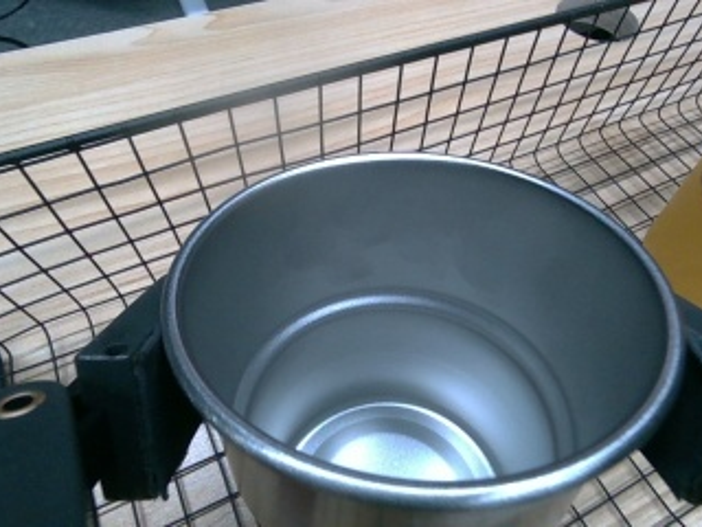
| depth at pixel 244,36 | 261 mm |
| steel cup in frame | true |
